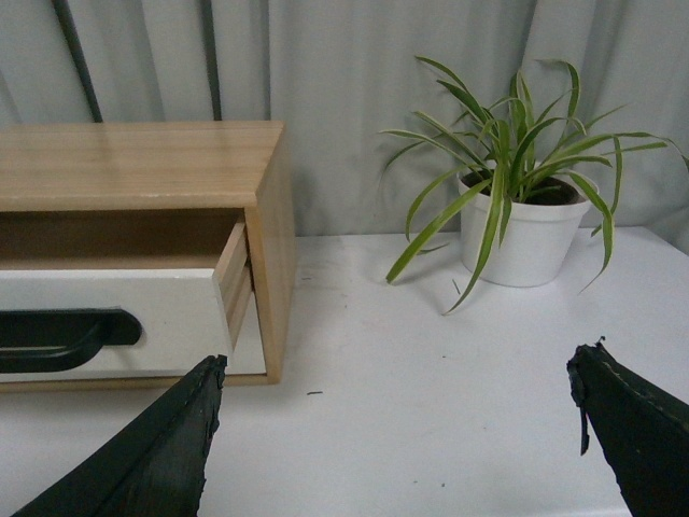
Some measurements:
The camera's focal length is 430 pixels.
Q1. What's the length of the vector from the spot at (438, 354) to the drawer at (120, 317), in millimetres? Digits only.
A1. 328

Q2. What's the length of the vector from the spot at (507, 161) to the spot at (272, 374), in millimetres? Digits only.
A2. 370

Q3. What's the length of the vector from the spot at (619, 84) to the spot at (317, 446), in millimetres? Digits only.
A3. 598

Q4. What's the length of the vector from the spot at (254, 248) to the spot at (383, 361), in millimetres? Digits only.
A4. 203

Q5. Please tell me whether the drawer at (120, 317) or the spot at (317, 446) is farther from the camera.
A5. spot at (317, 446)

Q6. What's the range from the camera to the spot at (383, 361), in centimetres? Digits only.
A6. 46.6

